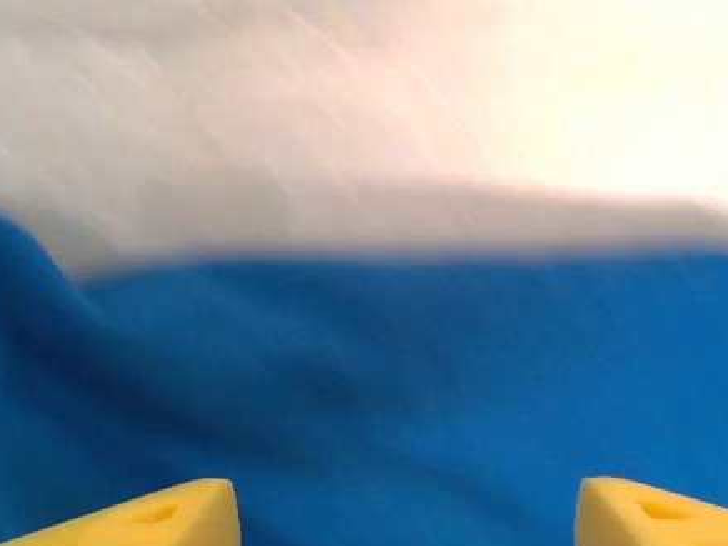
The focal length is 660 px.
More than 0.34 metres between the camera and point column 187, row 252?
no

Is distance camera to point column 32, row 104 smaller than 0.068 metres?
no

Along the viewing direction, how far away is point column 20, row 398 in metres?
roughly 0.14 metres

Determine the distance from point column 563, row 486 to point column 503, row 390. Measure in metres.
roughly 0.03 metres

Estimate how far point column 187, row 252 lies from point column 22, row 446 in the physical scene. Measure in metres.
roughly 0.05 metres

